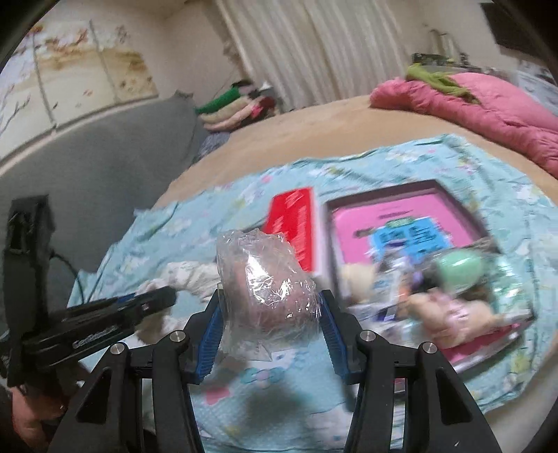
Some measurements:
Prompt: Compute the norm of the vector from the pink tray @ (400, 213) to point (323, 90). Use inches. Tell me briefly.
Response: roughly 107 in

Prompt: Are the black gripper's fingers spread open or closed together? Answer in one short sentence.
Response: The gripper's fingers are spread open.

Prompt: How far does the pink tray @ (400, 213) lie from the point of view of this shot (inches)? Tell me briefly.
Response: I'd estimate 12 in.

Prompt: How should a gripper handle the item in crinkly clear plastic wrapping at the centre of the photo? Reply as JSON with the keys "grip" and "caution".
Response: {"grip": "Close gently around the body of the item, not just the loose wrapping", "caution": "The plastic may slip or tear, so avoid squeezing hard or dragging it"}

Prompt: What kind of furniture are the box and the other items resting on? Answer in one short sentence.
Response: They are resting on a bed with a patterned, light blue cover.

